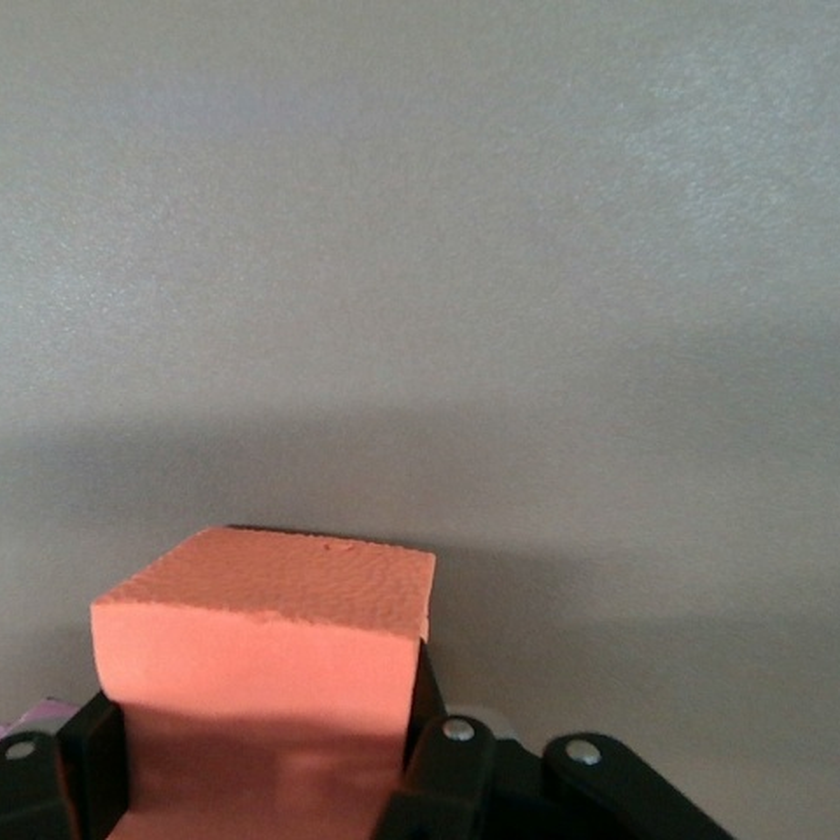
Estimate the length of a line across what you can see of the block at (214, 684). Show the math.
Actual span ≈ 5.5 cm
Endpoints: (102, 684), (412, 684)
Span in pixels = 412 - 102 = 310 px
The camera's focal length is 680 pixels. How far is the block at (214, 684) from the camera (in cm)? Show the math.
Distance from the camera = focal length * actual span / span in pixels = 680 * 5.5 / 310 = 12.1 cm
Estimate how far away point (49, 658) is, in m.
0.202
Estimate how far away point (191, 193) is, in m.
0.170
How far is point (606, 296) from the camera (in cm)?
15.3
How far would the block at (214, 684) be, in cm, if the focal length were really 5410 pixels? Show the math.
Distance from the camera = focal length * actual span / span in pixels = 5410 * 5.5 / 310 = 96.0 cm
